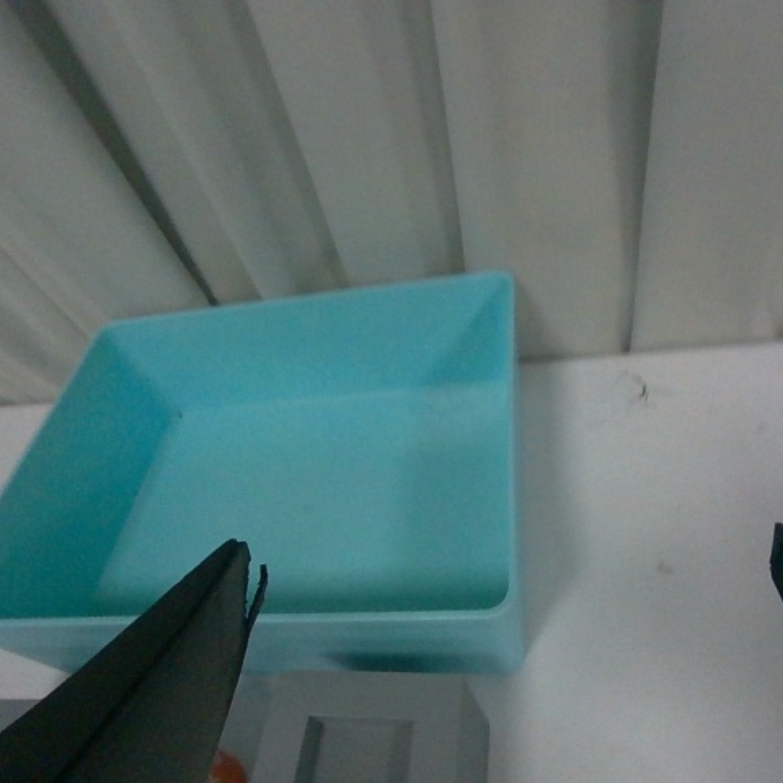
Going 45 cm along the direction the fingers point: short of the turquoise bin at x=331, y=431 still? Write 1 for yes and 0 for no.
0
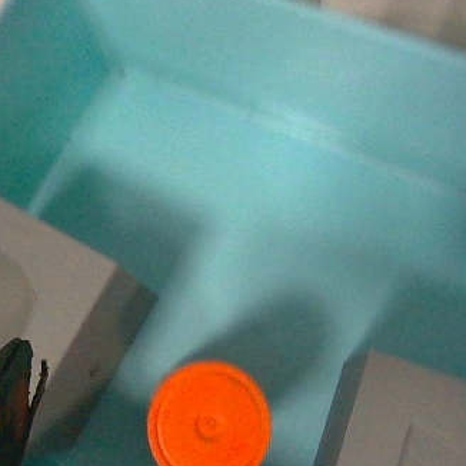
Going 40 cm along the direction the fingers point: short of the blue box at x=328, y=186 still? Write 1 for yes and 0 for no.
0
